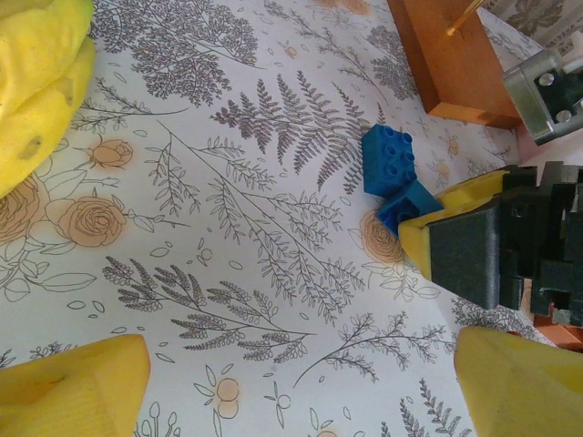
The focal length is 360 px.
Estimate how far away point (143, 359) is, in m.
0.09
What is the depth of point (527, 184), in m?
0.21
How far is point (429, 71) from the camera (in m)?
0.32
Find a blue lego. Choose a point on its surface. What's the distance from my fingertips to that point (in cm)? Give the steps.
Where the fingertips would meet: pixel (301, 348), depth ≈ 9.4 cm
Blue lego: pixel (387, 150), depth ≈ 24.4 cm
Ahead = object depth − fingertip depth = 24.4 − 9.4 = 15.0 cm
Right of the fingertips ≈ 6.2 cm
Down from the fingertips ≈ -8.1 cm
Distance = √(ahead² + right² + down²) = √(15.0² + 6.2² + (-8.1)²) = 18.1 cm
